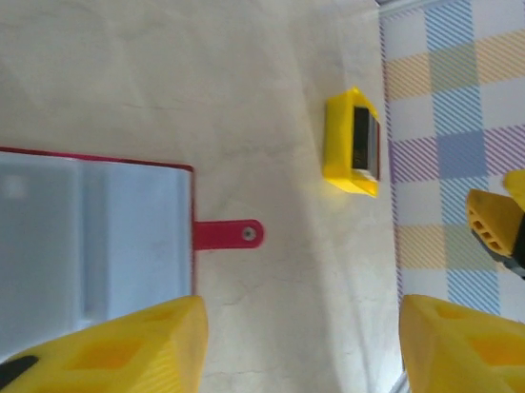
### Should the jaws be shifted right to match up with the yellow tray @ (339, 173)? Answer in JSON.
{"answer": true}

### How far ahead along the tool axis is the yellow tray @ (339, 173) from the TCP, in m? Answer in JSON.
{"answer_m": 0.342}

